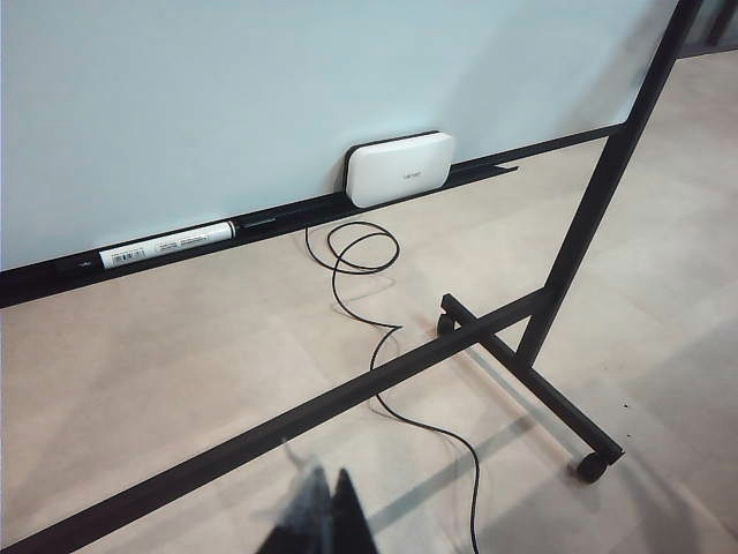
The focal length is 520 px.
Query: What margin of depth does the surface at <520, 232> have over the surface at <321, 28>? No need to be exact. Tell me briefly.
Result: In this image, the surface at <520, 232> is behind the surface at <321, 28> by roughly 139cm.
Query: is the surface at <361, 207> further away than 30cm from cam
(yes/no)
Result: Yes.
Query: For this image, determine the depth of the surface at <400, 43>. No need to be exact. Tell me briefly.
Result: The surface at <400, 43> has a depth from the camera of 48cm.
